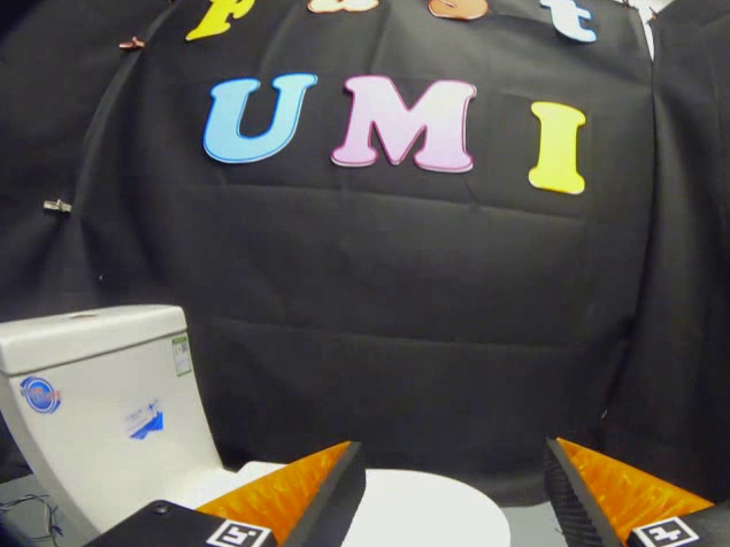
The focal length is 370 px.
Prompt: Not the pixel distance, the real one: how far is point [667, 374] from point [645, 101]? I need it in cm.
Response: Looks like 102.2 cm.

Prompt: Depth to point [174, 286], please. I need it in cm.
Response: 102.2 cm, roughly.

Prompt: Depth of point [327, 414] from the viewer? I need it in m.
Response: 0.990 m or so.

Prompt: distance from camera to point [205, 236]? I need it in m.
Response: About 1.000 m.

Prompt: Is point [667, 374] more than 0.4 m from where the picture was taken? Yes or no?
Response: yes

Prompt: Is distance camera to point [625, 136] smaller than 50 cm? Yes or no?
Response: no

